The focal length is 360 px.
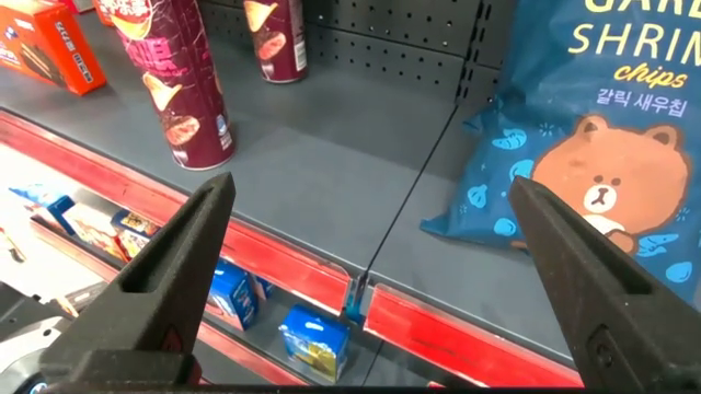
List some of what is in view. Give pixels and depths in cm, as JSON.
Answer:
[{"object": "red price strip", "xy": [275, 263], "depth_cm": 31.8}]

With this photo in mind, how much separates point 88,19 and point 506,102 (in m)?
0.70

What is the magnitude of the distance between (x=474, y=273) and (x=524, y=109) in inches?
5.15

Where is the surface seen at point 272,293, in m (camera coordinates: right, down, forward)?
(-0.146, 0.176, 0.668)

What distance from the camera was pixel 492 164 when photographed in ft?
0.88

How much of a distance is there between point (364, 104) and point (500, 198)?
0.783 feet

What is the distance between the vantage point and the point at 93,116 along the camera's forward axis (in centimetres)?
42.1

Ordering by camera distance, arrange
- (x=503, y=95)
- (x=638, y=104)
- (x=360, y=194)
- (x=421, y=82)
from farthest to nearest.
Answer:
(x=421, y=82), (x=360, y=194), (x=503, y=95), (x=638, y=104)

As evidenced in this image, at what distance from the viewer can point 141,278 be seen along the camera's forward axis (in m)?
0.08

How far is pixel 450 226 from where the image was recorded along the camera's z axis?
29.5 centimetres

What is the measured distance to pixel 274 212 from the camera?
0.33 meters

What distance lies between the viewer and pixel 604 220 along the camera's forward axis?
0.774ft

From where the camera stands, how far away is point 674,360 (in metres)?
0.06

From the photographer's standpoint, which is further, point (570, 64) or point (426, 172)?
point (426, 172)

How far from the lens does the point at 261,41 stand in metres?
0.45

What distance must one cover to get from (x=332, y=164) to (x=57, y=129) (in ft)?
1.05

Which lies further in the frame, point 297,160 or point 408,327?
point 297,160

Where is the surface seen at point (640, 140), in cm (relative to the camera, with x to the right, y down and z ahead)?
(17.2, -3.5, 21.2)
